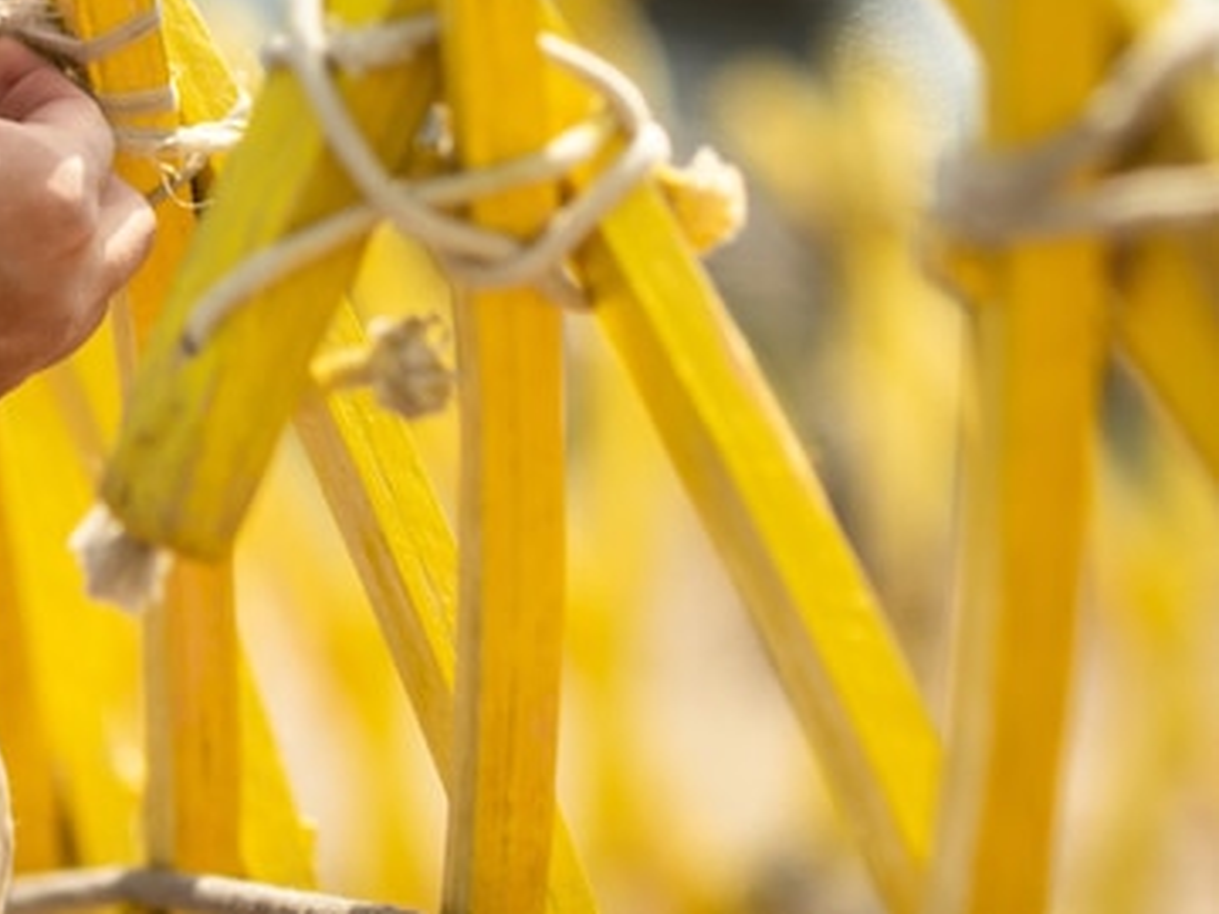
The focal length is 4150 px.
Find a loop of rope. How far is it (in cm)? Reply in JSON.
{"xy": [441, 191], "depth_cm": 99.1}
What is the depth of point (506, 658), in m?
1.059
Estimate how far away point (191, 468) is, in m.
0.995
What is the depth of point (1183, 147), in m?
0.890
